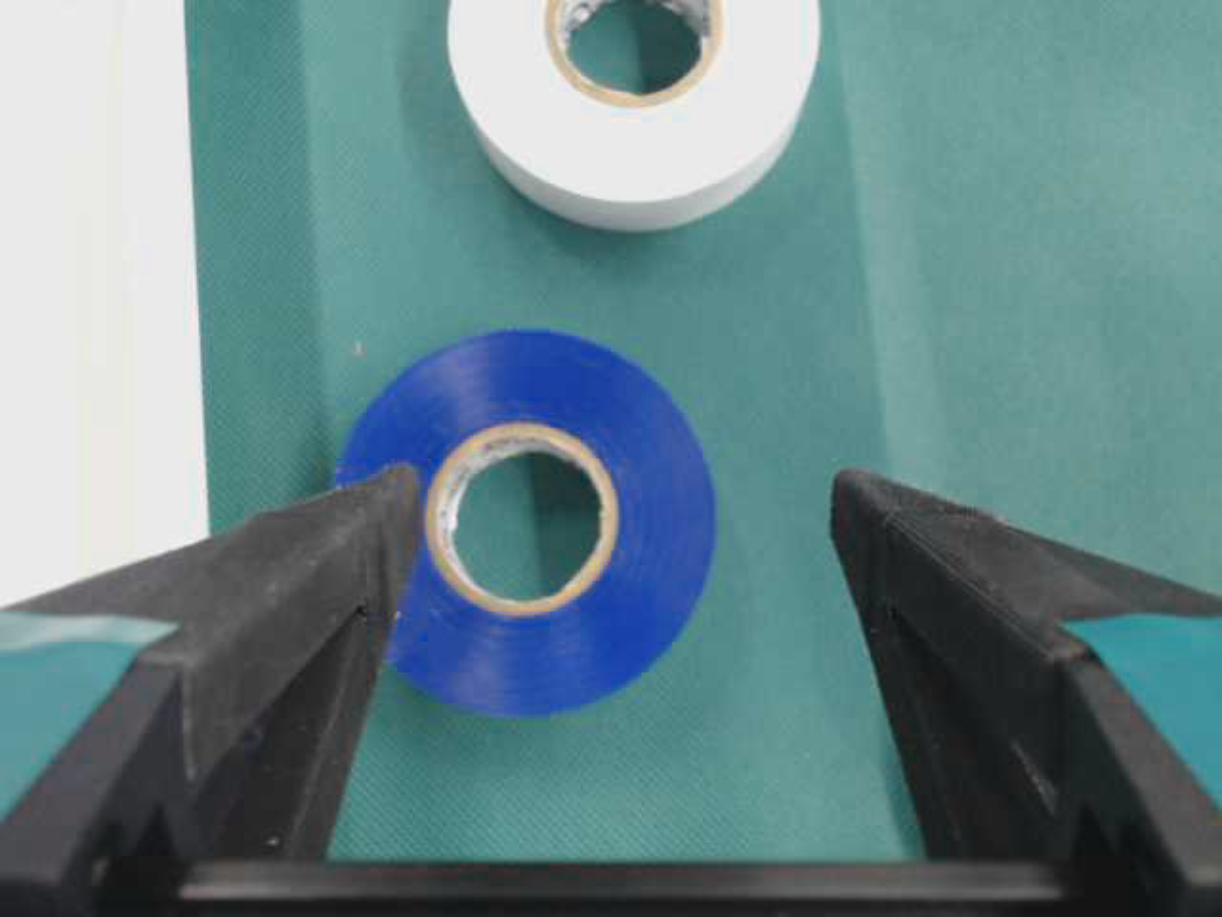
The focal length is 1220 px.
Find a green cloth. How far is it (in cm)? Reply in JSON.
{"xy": [961, 297], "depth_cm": 25.8}
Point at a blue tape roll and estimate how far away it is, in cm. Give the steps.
Position in the image: (499, 663)
Edges: (481, 338), (590, 702)
Size in the image = √((590 − 481)² + (702 − 338)²) = 380 px
Actual size ≈ 7.3 cm
Distance from the camera = focal length × actual size ÷ size in the image = 1220 × 7.3 ÷ 380 = 23.4 cm
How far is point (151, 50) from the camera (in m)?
0.222
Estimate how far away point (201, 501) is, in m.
0.211
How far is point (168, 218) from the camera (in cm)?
21.8
